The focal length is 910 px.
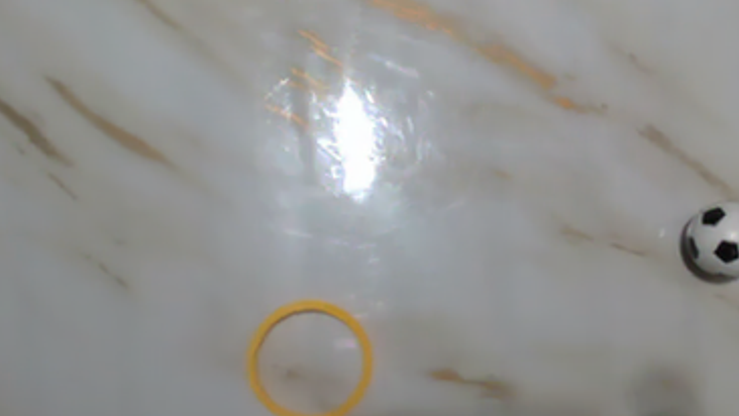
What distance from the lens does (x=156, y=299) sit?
1.442 feet

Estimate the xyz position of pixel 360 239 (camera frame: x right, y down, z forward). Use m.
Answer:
(-0.004, 0.015, 0.441)

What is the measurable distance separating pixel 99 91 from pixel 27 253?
0.278 feet

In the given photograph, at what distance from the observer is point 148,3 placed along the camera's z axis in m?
0.45

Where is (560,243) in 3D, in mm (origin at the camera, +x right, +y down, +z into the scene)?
(93, 17, 441)

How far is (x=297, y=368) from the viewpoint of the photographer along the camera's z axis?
437mm

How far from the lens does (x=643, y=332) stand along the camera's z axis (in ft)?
1.44

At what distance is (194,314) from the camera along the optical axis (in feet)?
1.44

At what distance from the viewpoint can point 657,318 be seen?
43.8 centimetres

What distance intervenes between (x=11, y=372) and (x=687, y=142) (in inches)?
13.53

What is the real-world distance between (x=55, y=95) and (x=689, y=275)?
31.8 cm

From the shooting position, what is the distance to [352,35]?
447 mm

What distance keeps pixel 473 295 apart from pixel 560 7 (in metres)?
0.15

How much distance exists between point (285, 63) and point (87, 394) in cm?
18.5

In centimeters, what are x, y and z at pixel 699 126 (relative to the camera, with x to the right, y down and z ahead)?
(16.1, -4.0, 44.4)

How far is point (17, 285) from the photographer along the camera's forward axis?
0.44 m

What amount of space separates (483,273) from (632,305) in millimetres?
74

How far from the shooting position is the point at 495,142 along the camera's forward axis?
44.4cm
